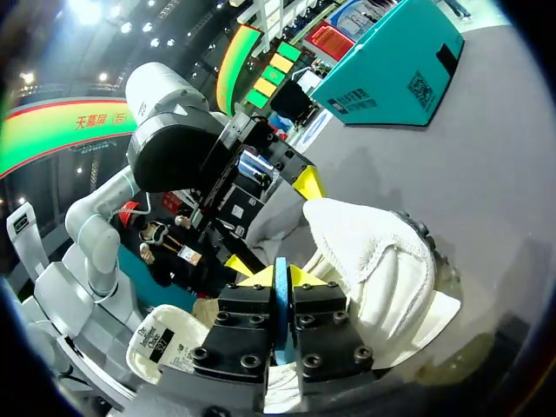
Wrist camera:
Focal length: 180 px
Along the viewing direction, how far away is the point at <309, 237>? Tell me briefly.
Answer: Somewhere near 33.0 centimetres.
Tell me which of the point at <240, 224> and the point at <394, 154> is more distant from the lens. Tell me briefly.
Answer: The point at <240, 224> is deeper.
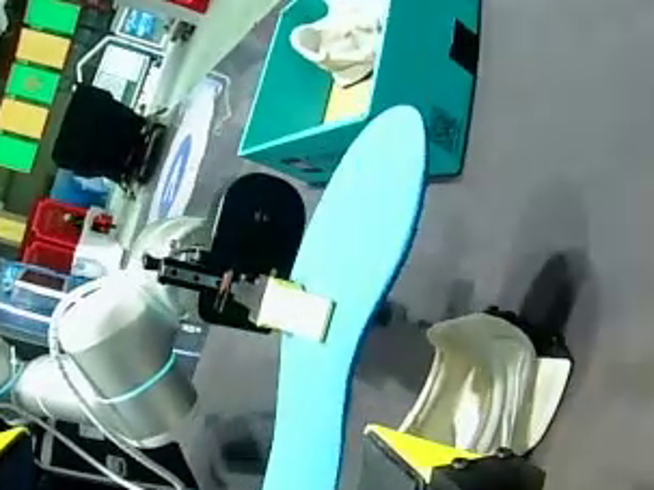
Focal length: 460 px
Along the viewing direction, how far away is the point at <26, 109>? Tell me briefly.
Answer: Somewhere near 611.4 centimetres.
Tell me which of the point at <1, 199> and the point at <521, 380> is more distant from the lens. Tell me briefly.
Answer: The point at <1, 199> is deeper.
